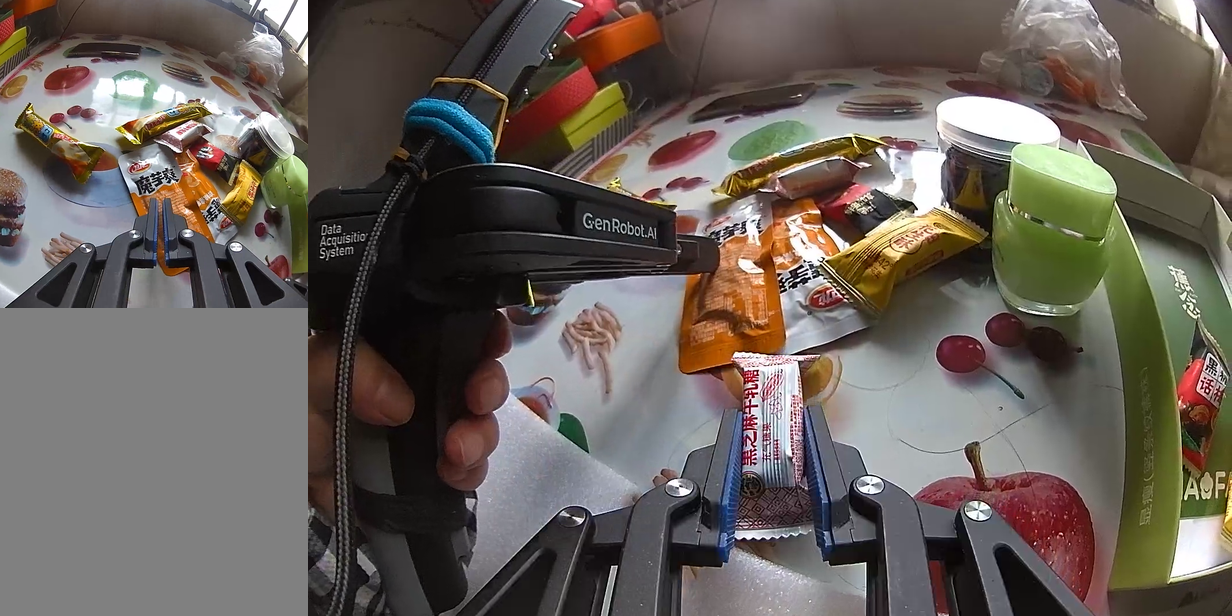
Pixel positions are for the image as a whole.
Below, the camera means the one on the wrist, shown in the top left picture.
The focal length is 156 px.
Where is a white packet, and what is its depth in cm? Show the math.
Location: (185, 132)
Endpoints: (178, 126), (189, 145)
Size in pixels = sqrt((189 - 178)^2 + (145 - 126)^2) = 22 px
True size: about 2.5 cm
Distance = focal length * true size / size in pixels = 156 * 2.5 / 22 = 17.7 cm
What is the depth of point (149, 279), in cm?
10.5
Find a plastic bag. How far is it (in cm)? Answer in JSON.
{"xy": [258, 60], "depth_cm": 31.3}
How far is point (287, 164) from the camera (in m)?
0.138
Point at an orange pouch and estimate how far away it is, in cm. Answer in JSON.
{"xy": [175, 196], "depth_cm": 13.9}
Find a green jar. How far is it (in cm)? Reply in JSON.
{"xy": [285, 180], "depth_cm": 13.6}
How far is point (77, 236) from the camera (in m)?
0.108
